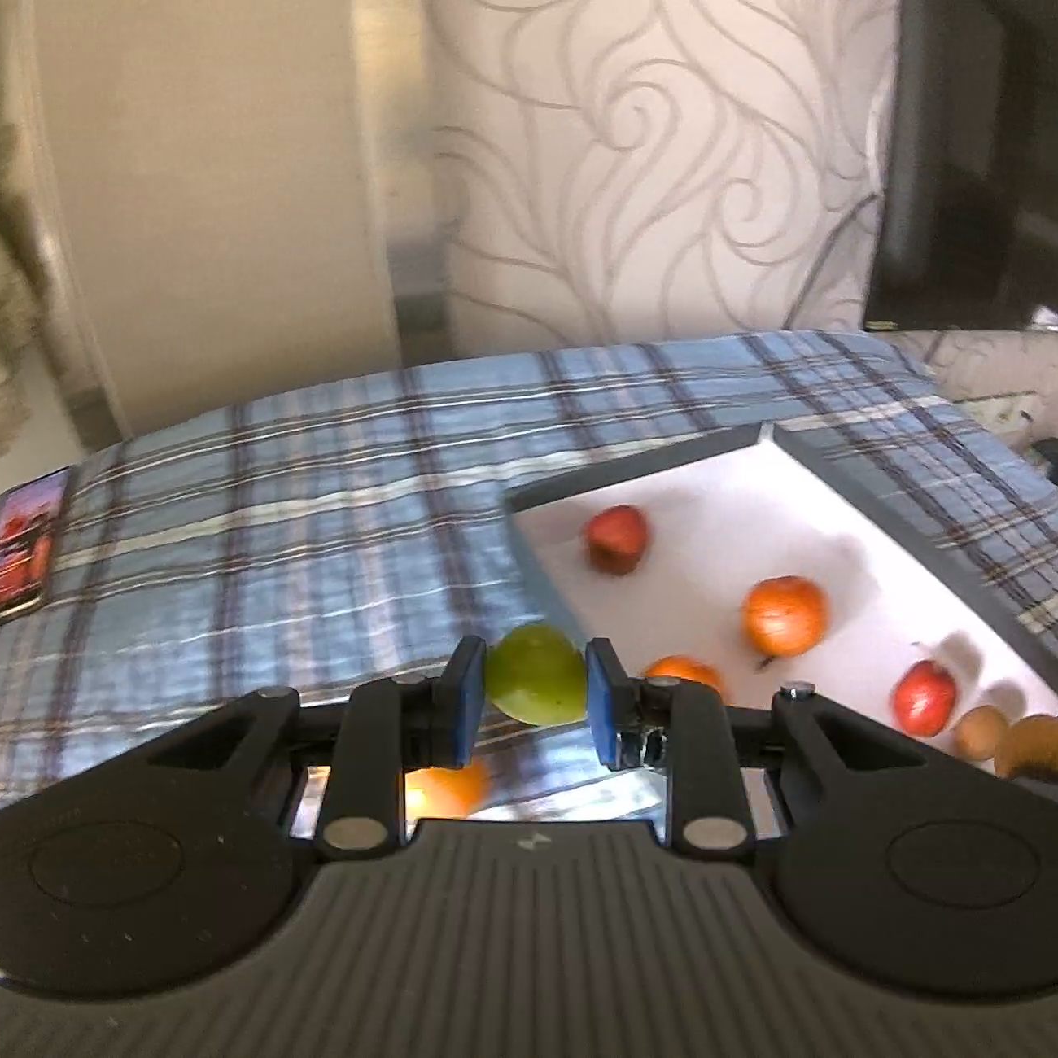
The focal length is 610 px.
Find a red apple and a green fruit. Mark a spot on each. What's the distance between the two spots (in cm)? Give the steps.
Red apple: at (617, 538), depth: about 28.9 cm
Green fruit: at (535, 677), depth: about 13.8 cm
Difference across the image: about 4.6 cm
Depth difference = 28.9 - 13.8 = 15.1 cm
Straight-line distance = sqrt(difference across the image^2 + depth difference^2) = sqrt(4.6^2 + 15.1^2) = 15.8 cm
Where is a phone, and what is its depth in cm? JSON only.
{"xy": [24, 548], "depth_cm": 32.3}
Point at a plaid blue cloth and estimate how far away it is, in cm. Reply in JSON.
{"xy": [318, 541], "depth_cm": 33.3}
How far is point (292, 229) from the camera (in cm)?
43.6
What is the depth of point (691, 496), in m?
0.336
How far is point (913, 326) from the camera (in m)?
0.609
